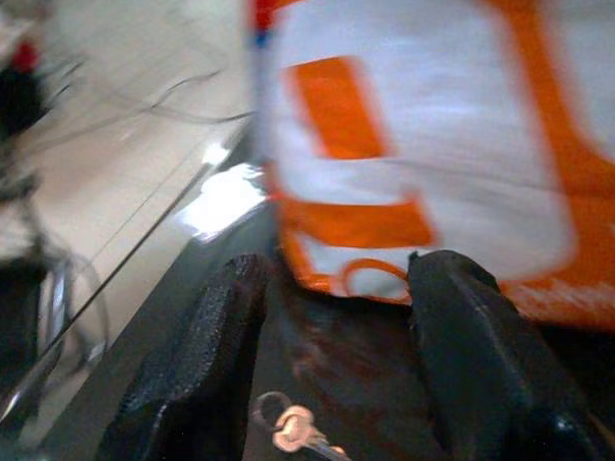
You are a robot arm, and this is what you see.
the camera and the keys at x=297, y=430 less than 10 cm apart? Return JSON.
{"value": false}
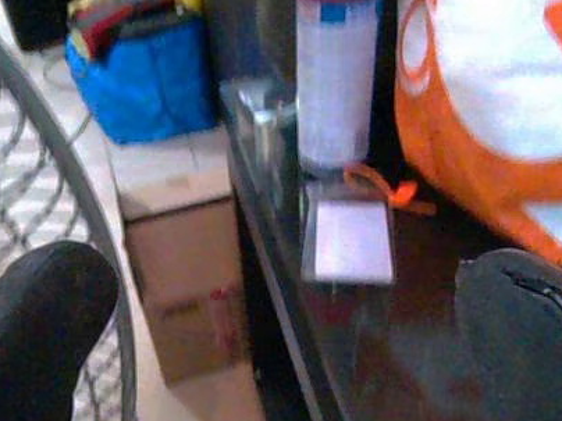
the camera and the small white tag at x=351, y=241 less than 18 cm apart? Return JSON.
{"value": false}
